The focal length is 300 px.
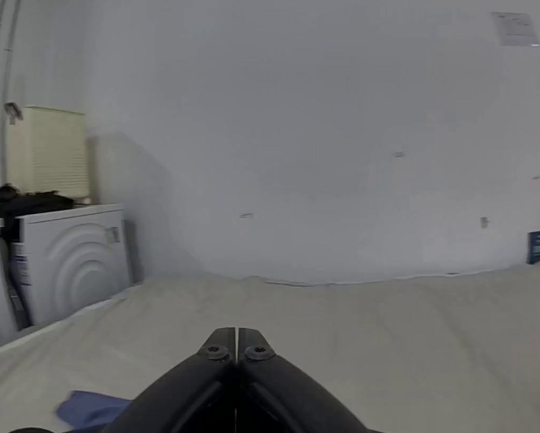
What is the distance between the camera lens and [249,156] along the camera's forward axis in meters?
1.259

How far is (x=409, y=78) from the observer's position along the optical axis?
1.040 m

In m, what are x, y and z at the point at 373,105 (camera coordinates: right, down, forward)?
(0.415, -0.427, 1.095)

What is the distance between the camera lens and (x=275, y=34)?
1.159 metres

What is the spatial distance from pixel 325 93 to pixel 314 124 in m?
0.137

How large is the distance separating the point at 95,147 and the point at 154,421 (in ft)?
5.894

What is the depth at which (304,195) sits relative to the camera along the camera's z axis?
121.3 cm

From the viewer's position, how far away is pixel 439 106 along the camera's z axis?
40.26 inches

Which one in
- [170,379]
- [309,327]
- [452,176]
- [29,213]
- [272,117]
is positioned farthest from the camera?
[272,117]

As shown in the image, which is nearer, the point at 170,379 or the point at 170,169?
the point at 170,379

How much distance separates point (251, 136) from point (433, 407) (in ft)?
3.717

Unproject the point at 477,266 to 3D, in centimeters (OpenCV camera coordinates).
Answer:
(84.1, 21.1, 103.8)

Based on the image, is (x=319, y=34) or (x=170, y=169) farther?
(x=170, y=169)

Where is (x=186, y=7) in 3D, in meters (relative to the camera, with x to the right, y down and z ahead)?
(-0.401, -1.056, 1.246)

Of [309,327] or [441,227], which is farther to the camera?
[441,227]

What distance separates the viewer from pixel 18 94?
4.610 feet

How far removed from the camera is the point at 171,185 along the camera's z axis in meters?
1.387

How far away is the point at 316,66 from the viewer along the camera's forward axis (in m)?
1.134

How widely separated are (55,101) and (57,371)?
181.3cm

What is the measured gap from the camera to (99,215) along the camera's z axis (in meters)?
1.183

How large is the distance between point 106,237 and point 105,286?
0.718ft

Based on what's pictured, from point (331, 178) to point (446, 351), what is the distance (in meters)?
0.787

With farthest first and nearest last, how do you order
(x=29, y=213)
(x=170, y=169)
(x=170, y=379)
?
(x=170, y=169)
(x=29, y=213)
(x=170, y=379)
